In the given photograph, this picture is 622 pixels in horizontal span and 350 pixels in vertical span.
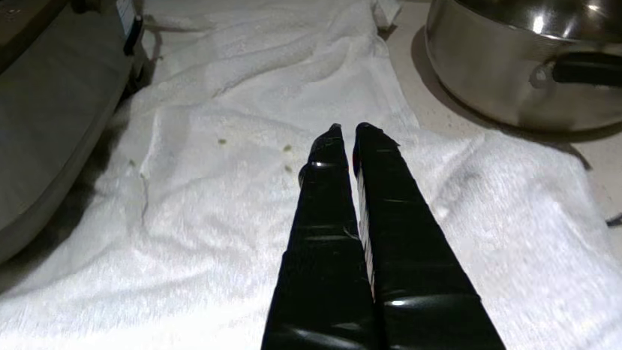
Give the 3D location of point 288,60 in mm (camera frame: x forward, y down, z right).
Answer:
(543, -127, -25)

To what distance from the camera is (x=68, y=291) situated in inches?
13.59

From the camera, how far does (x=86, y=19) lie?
0.374m

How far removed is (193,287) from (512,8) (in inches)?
19.06

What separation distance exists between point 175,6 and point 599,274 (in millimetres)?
555

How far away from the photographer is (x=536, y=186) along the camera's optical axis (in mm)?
329

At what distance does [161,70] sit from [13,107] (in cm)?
24.2

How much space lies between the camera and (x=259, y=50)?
543 millimetres

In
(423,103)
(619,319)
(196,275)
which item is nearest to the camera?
(619,319)

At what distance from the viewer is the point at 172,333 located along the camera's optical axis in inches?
12.93

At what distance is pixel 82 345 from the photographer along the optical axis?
1.061 ft

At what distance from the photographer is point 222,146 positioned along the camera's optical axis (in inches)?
17.66

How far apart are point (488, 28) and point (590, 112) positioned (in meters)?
0.124

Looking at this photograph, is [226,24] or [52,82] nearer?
[52,82]

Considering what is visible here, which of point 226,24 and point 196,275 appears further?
point 226,24

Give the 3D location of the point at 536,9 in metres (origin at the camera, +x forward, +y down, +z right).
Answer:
(0.572, -0.198, 0.269)

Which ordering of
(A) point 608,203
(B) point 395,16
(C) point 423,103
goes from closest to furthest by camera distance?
(A) point 608,203, (C) point 423,103, (B) point 395,16

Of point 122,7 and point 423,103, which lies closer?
point 122,7

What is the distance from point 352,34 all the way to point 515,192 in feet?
1.041

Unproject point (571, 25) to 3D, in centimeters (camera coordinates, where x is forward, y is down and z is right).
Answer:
(55.8, -17.4, 30.3)

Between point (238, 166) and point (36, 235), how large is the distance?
162 mm

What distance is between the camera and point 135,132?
0.459m

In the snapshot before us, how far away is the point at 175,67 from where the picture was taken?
531 mm
